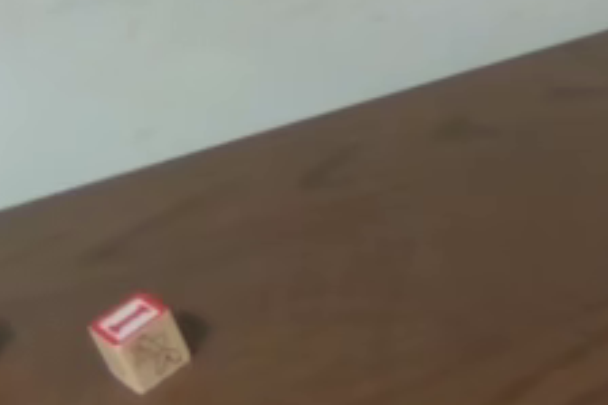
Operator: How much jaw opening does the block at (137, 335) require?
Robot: About 1.4 in, judging by the image.
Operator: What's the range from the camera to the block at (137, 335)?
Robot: It's roughly 15.7 in from the lens.
